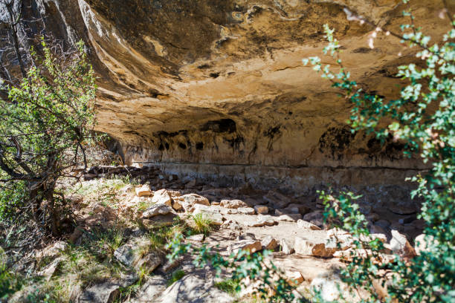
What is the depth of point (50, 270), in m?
2.404
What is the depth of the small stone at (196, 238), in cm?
292.2
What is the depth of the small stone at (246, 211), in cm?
404.3
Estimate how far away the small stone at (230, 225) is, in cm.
334.2
